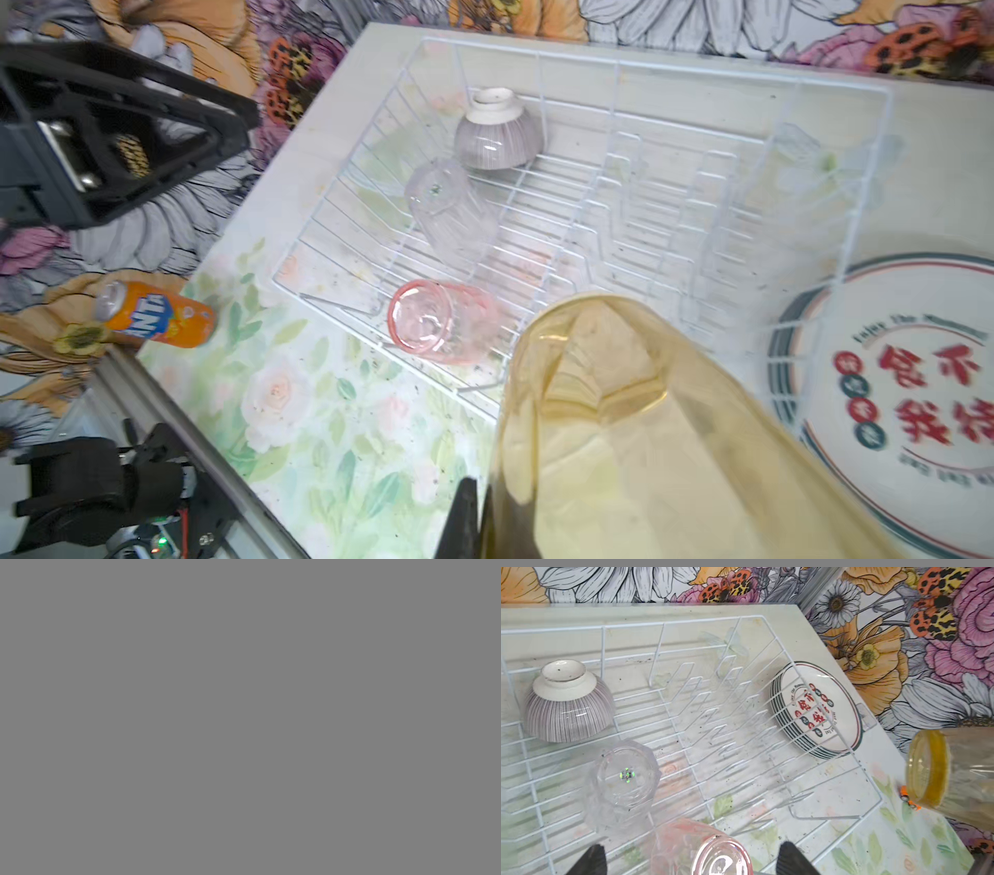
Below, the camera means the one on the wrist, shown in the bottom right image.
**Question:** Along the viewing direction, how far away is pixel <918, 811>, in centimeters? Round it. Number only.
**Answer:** 64

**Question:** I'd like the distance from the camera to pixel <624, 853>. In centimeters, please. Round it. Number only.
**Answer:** 29

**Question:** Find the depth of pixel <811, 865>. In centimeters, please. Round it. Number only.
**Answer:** 9

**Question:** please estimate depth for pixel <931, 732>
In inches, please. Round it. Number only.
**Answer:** 10

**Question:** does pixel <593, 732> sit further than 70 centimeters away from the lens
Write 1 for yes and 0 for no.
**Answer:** 0

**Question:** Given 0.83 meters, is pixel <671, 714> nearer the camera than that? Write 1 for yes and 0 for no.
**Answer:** 1

